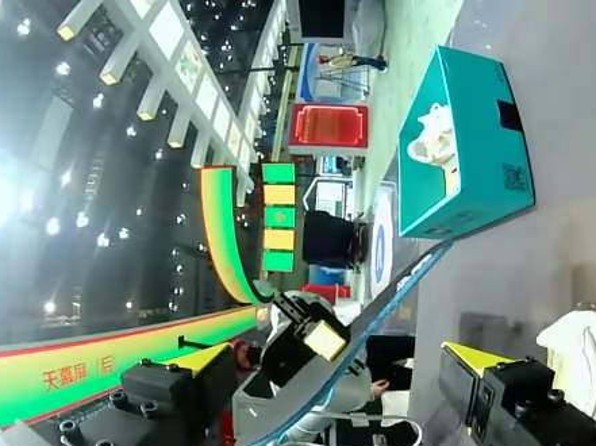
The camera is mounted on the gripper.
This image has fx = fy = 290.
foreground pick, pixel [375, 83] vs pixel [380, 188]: Pixel [380, 188]
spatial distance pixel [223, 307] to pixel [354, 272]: 4.3 meters
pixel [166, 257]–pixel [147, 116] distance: 3.6 meters
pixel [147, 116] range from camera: 5.9 meters
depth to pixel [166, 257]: 7.0 meters
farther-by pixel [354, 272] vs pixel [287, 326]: 7.3 meters
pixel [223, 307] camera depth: 8.7 meters
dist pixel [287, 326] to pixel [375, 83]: 7.3 meters
